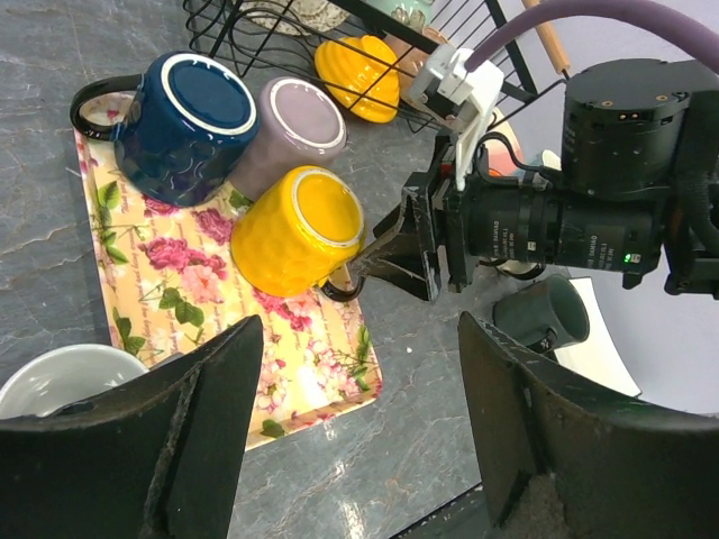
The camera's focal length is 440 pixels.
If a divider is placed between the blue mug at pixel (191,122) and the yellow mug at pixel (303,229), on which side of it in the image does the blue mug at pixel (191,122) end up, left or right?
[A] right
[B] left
B
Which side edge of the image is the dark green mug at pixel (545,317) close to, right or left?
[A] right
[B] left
A
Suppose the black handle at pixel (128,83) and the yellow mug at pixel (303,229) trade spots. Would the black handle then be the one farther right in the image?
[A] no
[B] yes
B
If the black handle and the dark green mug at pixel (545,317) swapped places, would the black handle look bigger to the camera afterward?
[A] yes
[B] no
B
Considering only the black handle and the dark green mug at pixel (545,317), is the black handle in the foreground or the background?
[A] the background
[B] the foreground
B
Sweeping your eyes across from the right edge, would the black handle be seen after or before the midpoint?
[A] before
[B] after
B
